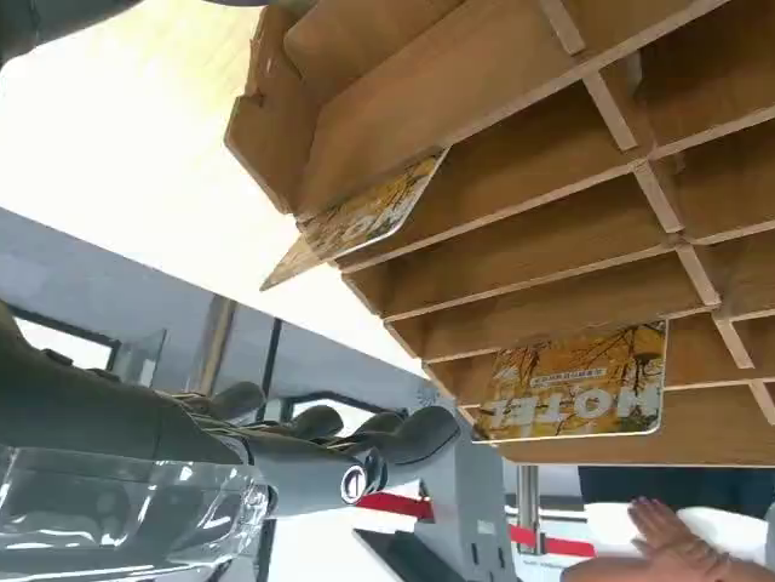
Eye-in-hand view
How much distance separates the camera from the yellow printed card seen at <578, 384>? (Unit: inches)

6.0 inches

How long is the yellow printed card seen at <578, 384> in actual size? (Unit: inches)

2.1 inches

